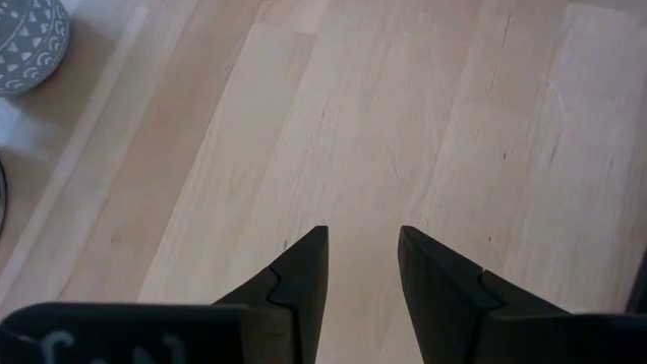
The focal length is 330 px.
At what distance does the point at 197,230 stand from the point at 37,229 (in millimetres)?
108

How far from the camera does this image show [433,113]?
0.196 m

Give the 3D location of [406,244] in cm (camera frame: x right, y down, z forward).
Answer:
(2.4, 1.8, 9.6)

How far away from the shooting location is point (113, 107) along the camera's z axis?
224 millimetres

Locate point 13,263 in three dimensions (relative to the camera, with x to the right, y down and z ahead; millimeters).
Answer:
(-194, 51, 204)

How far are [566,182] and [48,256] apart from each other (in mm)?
308

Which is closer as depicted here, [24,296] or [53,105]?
[24,296]

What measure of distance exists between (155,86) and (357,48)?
0.139m

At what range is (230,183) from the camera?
7.90 inches

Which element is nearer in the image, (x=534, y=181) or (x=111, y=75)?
(x=534, y=181)

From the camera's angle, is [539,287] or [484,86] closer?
[539,287]

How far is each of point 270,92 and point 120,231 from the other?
12.7 cm

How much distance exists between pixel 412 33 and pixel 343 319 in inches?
7.04

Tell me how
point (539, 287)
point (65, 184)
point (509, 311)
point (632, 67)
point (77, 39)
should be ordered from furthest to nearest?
1. point (77, 39)
2. point (65, 184)
3. point (632, 67)
4. point (539, 287)
5. point (509, 311)

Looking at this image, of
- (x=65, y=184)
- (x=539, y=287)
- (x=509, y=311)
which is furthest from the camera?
(x=65, y=184)

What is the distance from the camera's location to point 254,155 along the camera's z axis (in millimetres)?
203

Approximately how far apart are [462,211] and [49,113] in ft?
0.917

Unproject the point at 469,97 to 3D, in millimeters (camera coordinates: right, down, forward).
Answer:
(87, -51, 195)

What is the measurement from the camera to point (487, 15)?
0.207 m

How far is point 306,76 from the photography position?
8.34 inches

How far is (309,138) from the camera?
0.201 m

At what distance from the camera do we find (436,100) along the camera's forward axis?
7.77 inches

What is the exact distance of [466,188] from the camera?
0.183 meters
